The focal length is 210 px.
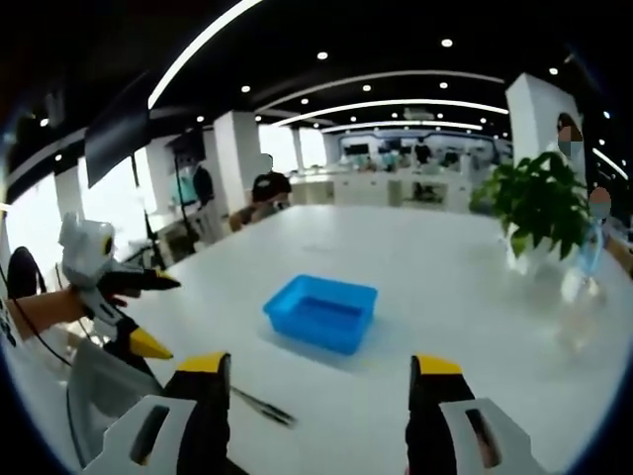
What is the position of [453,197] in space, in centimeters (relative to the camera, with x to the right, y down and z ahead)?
(160.6, -65.9, 207.5)

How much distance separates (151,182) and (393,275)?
4.523 meters

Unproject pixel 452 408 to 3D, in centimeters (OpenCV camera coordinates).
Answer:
(4.4, 5.1, 4.4)

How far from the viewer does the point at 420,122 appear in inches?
170.65

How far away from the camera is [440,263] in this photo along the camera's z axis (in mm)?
495

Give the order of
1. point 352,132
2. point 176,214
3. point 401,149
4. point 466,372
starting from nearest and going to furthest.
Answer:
point 466,372, point 176,214, point 401,149, point 352,132

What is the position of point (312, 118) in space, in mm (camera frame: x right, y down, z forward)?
(-206, -3682, 4891)

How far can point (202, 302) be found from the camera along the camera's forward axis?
0.460 meters

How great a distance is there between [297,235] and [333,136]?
18.580ft

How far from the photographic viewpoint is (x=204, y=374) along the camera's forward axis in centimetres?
7.2

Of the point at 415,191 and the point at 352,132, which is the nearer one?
the point at 415,191

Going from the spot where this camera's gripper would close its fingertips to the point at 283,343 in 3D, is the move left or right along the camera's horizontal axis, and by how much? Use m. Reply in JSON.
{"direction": "left", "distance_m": 0.066}

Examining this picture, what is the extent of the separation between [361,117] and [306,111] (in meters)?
1.653

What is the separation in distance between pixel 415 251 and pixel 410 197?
4.046 m

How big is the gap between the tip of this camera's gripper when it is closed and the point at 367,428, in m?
0.167

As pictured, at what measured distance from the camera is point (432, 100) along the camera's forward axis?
3.072m

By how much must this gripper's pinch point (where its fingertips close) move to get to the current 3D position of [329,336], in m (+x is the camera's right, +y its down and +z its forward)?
(0.012, 0.067, 0.176)

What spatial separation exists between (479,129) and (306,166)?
5.070m

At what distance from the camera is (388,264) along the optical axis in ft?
1.737

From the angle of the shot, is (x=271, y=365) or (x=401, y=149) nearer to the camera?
(x=271, y=365)

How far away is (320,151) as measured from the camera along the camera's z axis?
207.53 inches

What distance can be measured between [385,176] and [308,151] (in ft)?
11.495

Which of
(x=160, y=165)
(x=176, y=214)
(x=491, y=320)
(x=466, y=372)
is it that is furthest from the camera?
(x=160, y=165)

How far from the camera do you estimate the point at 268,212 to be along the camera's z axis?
228.6 centimetres

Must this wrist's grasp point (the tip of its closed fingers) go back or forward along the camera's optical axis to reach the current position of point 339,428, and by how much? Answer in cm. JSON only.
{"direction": "forward", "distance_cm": 5.9}

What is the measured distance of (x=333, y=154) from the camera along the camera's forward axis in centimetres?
563.4

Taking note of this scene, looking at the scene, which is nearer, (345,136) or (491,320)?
(491,320)
